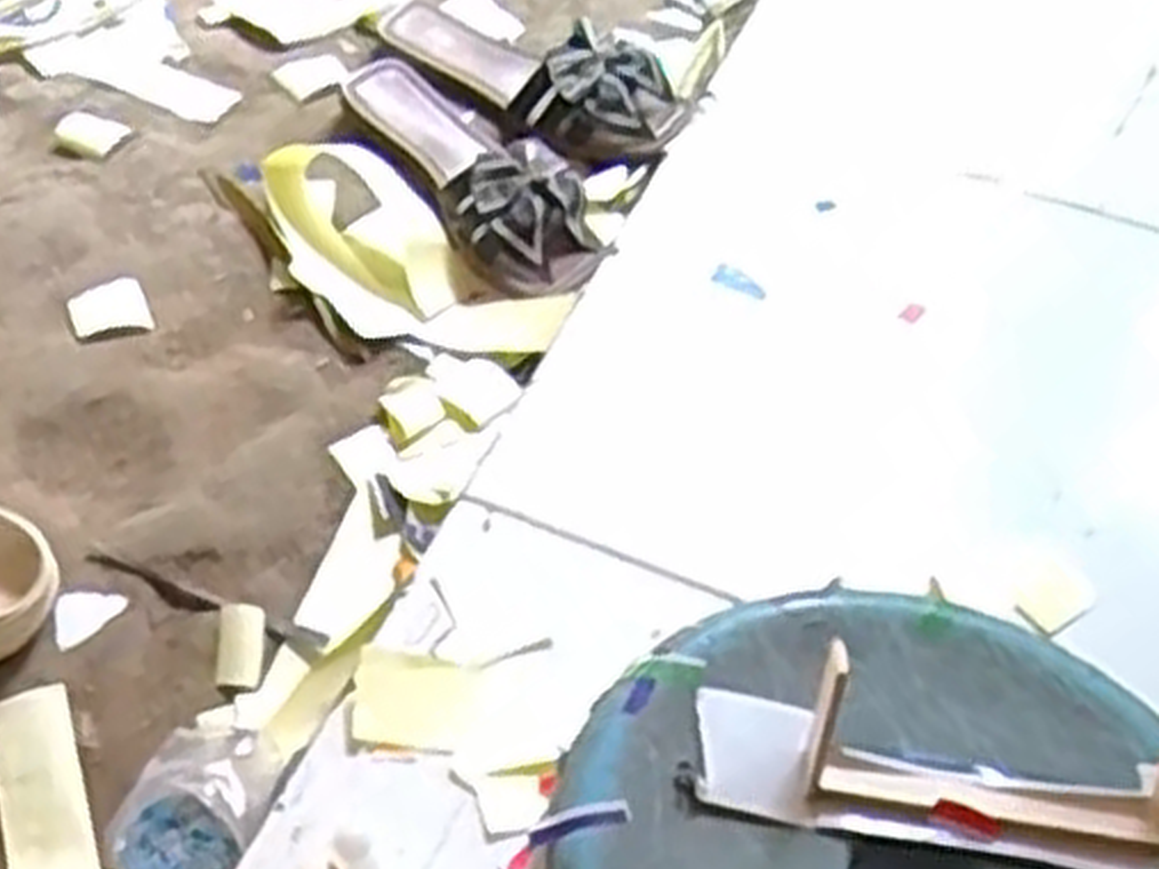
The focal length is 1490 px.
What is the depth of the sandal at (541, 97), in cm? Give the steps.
Endpoints: (402, 4), (675, 135)
Physical size ≈ 22.8 cm
Apparent size = √((675 − 402)² + (135 − 4)²) = 303 px
Depth = focal length × physical size ÷ apparent size = 1490 × 22.8 ÷ 303 = 112.1 cm
